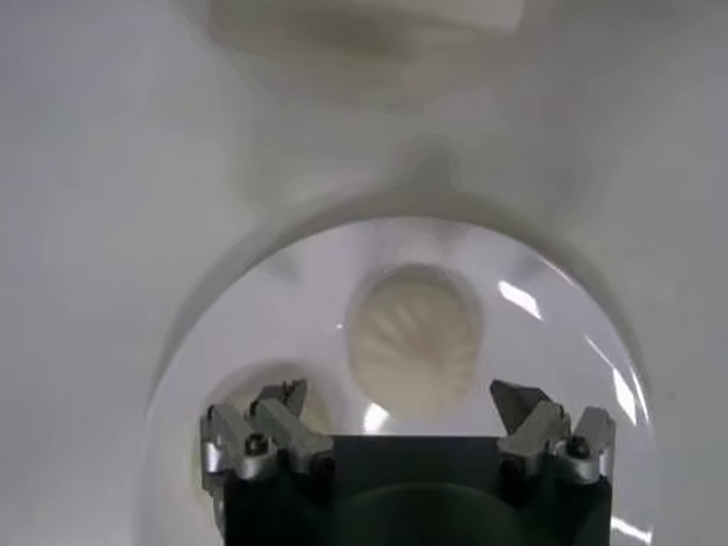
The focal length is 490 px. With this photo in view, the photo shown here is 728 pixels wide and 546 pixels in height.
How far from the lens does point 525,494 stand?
14.2 cm

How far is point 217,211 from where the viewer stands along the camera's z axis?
0.304m

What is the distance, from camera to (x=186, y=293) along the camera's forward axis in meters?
0.300

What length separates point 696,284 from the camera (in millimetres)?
330

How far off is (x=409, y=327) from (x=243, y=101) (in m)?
0.173

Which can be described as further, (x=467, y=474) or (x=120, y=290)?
(x=120, y=290)

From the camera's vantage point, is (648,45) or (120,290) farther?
(648,45)

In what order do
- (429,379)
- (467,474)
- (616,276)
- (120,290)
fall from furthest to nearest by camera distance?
(616,276)
(120,290)
(429,379)
(467,474)

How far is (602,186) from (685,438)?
181 millimetres

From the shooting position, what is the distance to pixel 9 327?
0.290 m

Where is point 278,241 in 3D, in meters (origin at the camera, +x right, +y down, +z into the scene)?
(-0.053, -0.020, 0.306)

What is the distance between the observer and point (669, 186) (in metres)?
0.330

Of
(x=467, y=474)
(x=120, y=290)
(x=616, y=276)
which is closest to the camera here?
(x=467, y=474)

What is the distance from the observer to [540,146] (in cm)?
32.3

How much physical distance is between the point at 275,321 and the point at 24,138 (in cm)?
18.5

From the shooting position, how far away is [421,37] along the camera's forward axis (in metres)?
0.319

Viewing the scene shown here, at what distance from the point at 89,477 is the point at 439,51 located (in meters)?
0.339

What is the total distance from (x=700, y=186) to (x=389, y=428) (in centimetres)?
26.9

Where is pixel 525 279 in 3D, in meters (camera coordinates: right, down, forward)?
(0.099, 0.004, 0.299)

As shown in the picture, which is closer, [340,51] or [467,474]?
[467,474]

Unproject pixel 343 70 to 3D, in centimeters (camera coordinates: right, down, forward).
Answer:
(-1.3, -12.8, 31.4)

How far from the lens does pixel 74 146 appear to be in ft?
0.978

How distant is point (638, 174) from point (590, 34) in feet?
0.327
